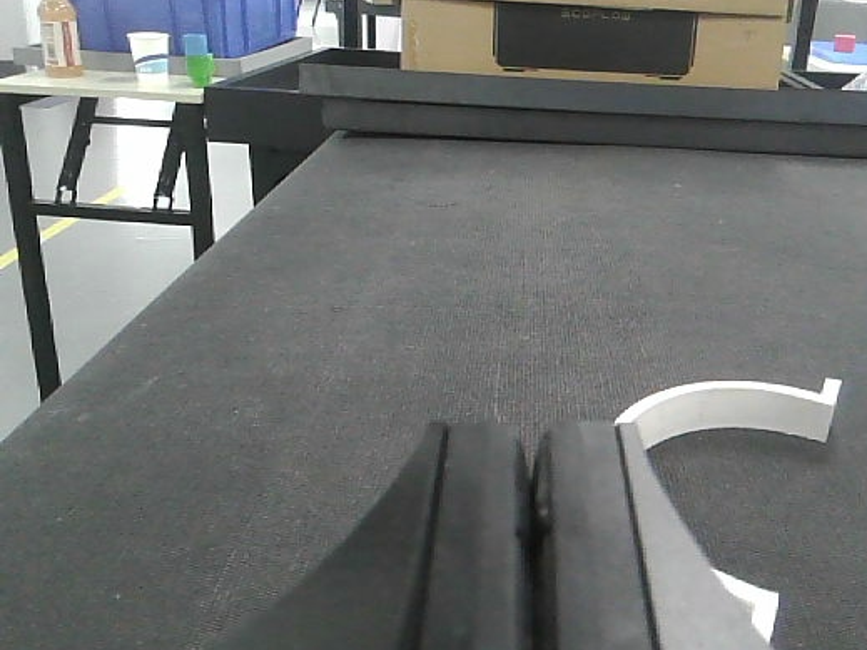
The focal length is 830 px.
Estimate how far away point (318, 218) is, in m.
0.707
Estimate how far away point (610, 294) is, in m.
0.573
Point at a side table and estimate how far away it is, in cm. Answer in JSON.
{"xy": [82, 84], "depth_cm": 141.7}
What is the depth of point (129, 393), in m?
0.428
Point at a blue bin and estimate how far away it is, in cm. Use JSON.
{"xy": [174, 5], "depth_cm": 148.9}
